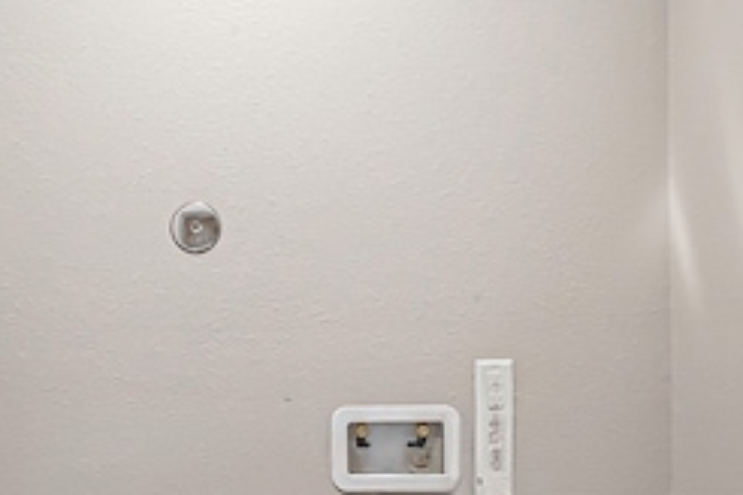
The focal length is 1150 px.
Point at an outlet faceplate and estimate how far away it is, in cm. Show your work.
Pixel: (397, 448)
Edges: (333, 448), (460, 448)
Apparent span = 460 - 333 = 127 px
True span ≈ 23.1 cm
Depth = focal length × true span / apparent span = 1150 × 23.1 / 127 = 209.2 cm
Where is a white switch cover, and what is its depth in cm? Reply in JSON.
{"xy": [493, 433], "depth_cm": 208.2}
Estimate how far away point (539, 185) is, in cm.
208.1
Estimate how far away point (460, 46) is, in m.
2.08
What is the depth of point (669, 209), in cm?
208.0
